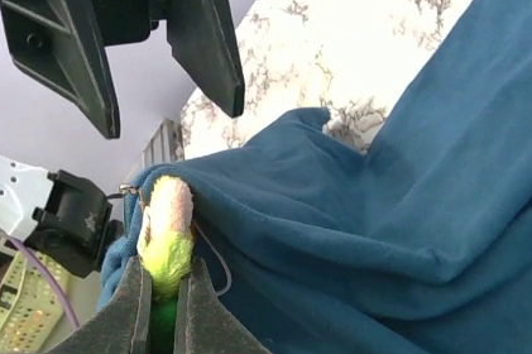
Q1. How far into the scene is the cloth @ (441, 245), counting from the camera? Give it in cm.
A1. 20.8

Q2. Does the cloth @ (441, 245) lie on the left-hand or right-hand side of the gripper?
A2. right

